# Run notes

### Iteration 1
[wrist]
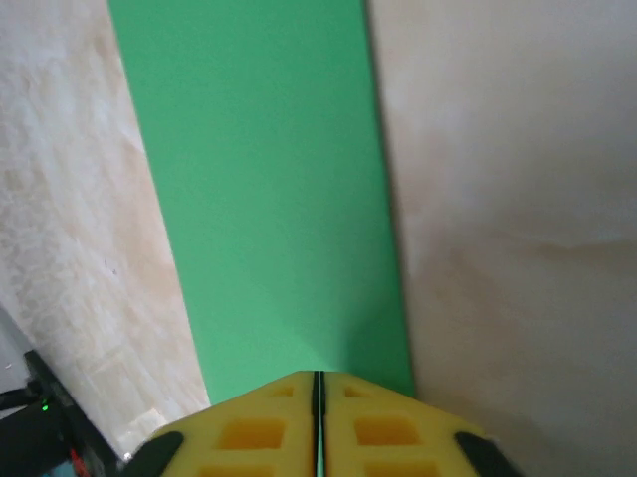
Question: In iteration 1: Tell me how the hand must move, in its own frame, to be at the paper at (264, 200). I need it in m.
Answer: left 0.015, then up 0.038, then forward 0.029


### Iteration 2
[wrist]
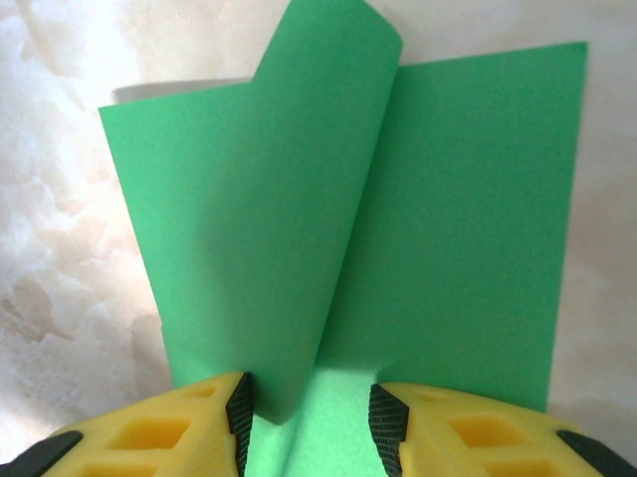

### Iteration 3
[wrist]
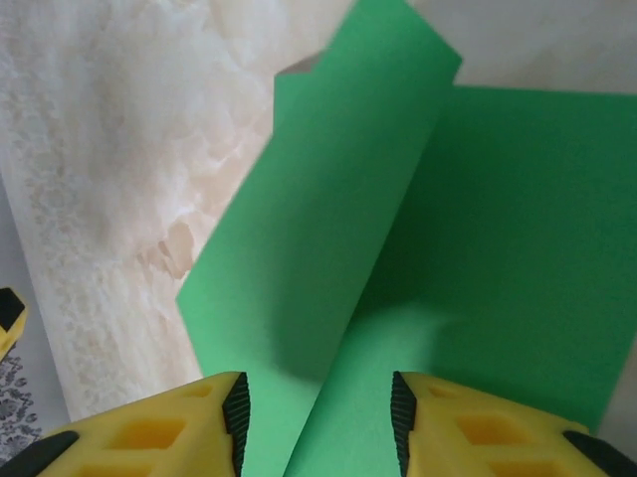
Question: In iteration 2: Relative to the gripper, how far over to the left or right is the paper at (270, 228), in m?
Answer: left 0.011


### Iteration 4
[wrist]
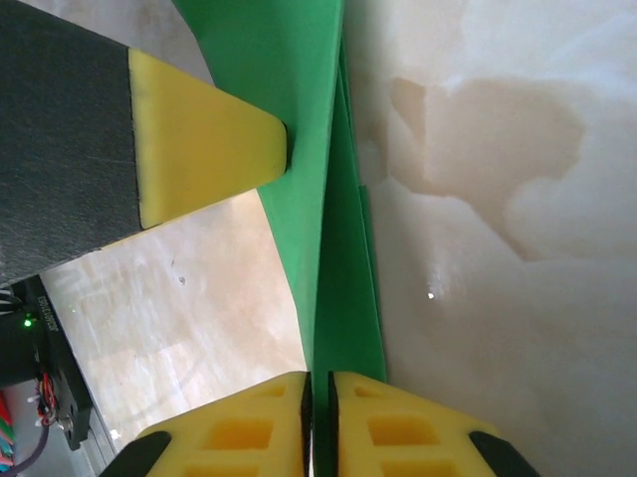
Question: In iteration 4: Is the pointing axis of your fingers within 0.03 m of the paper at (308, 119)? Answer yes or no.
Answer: No.

